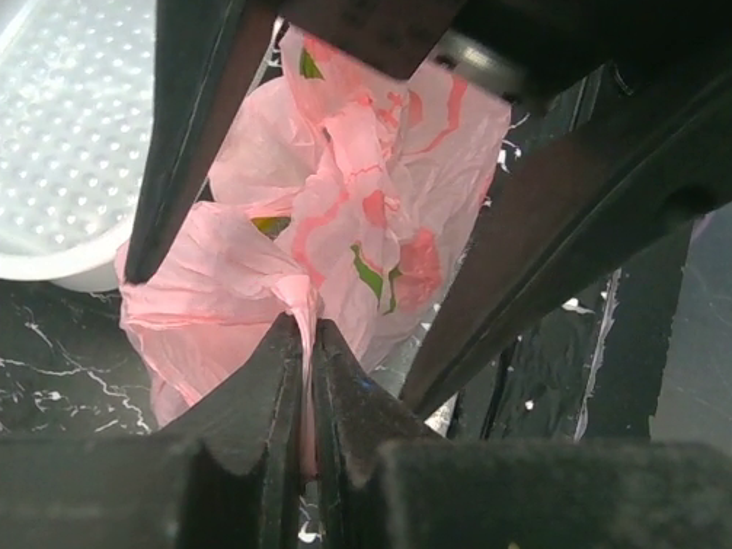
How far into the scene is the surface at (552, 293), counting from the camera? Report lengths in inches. About 5.1 in
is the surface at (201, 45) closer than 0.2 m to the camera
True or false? True
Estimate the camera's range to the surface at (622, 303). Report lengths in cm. About 52.9 cm
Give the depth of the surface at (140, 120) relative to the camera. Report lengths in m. About 0.512 m
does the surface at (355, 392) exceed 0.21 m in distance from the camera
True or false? False
